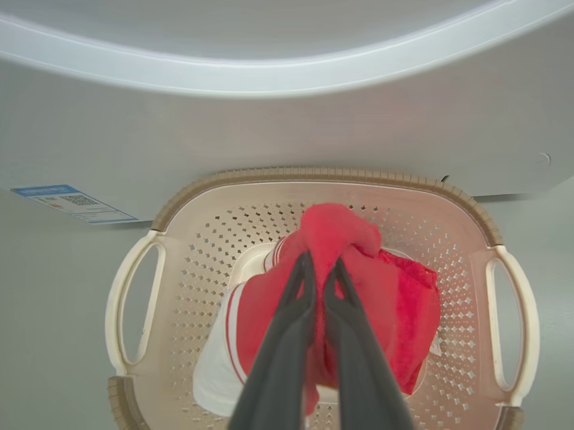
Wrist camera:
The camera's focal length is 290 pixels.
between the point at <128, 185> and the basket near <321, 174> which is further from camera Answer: point at <128, 185>
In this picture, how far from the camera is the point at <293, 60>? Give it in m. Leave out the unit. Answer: 0.177
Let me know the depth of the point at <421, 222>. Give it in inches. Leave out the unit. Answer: 10.2
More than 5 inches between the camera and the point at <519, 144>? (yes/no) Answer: yes
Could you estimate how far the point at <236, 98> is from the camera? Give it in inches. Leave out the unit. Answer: 7.4
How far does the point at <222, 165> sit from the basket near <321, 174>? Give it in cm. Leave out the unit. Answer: 8.6
